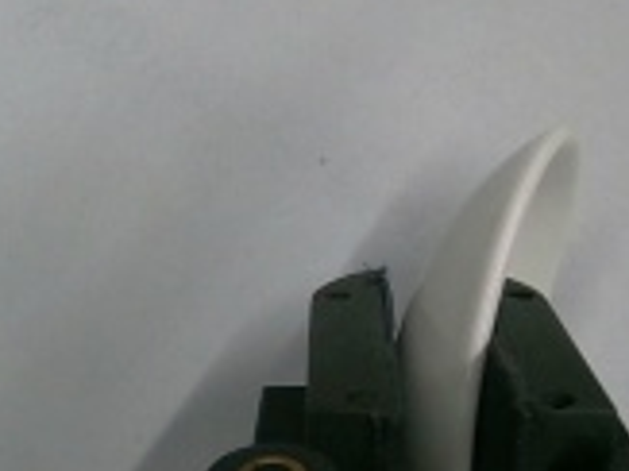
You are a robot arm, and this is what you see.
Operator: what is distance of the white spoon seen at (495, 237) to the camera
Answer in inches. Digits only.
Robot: 3.8
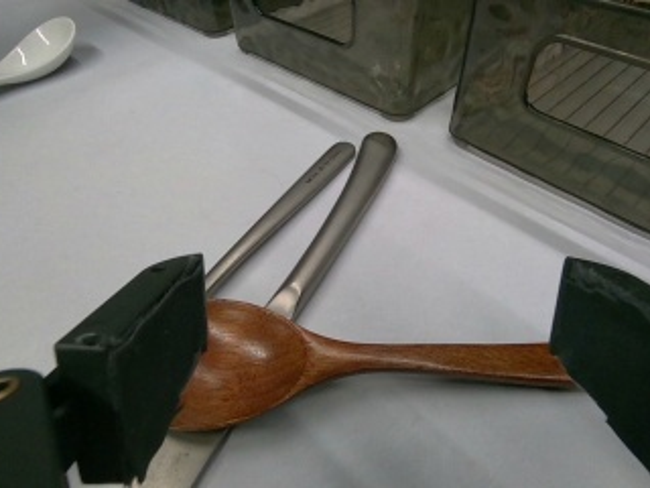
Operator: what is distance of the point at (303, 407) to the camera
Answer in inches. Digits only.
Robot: 5.4
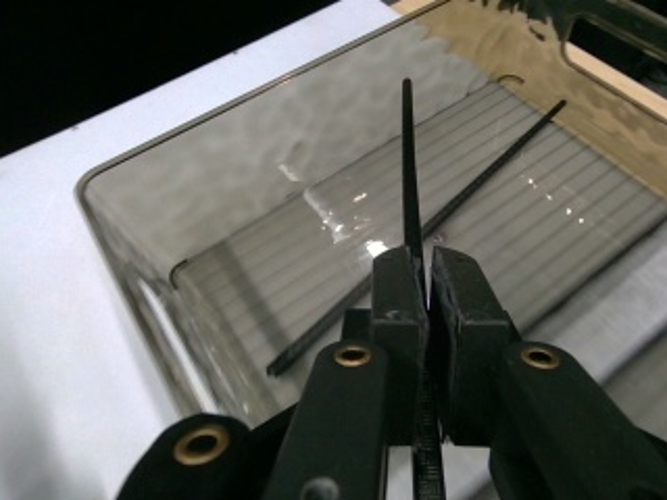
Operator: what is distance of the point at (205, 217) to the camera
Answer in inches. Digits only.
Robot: 9.5
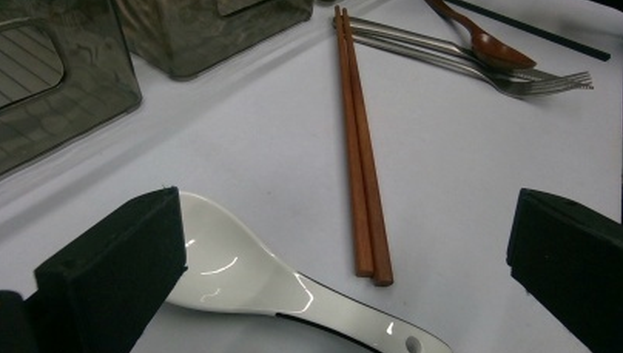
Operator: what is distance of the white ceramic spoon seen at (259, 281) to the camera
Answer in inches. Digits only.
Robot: 5.1
